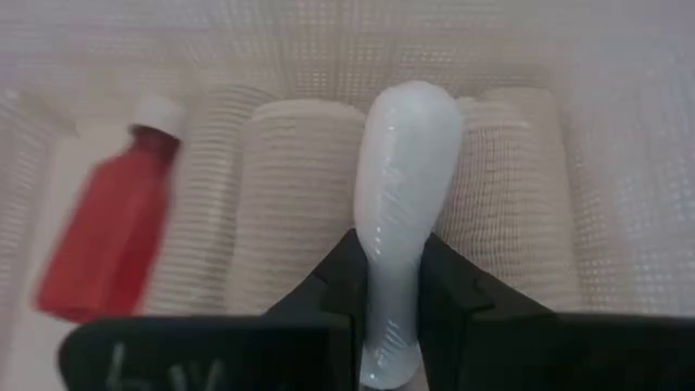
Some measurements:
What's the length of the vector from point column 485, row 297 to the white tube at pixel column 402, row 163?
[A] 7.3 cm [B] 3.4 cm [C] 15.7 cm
[B] 3.4 cm
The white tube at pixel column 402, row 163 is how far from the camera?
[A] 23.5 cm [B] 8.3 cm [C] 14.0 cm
[B] 8.3 cm
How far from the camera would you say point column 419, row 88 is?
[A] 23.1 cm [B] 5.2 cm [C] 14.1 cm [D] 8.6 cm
[D] 8.6 cm
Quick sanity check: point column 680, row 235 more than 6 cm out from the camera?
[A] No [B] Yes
[B] Yes
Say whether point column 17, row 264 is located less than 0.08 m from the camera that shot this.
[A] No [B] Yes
[A] No
